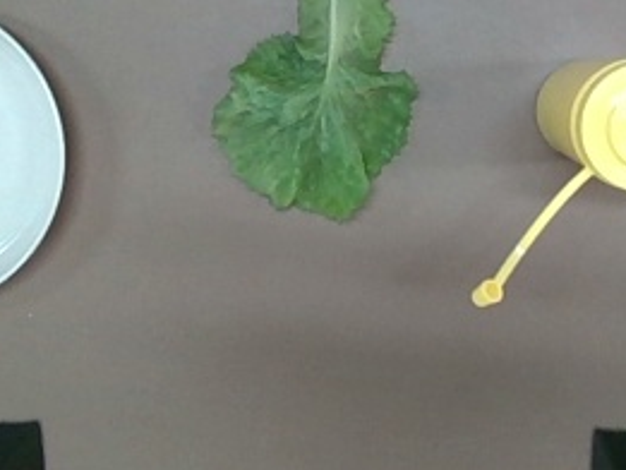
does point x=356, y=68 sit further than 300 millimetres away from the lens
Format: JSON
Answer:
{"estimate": true}
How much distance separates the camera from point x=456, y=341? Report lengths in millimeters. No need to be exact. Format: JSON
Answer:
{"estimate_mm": 610}
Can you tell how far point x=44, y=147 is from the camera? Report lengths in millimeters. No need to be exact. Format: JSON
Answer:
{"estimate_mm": 604}
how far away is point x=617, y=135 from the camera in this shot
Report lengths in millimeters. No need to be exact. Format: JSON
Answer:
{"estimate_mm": 415}
